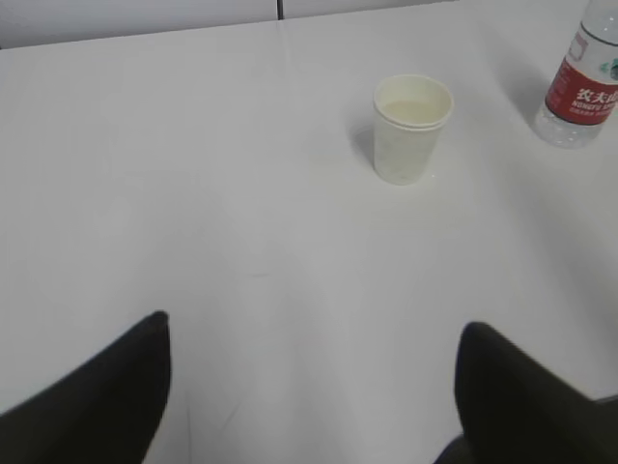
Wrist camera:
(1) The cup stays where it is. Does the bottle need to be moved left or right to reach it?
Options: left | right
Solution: left
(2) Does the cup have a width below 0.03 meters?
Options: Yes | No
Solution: No
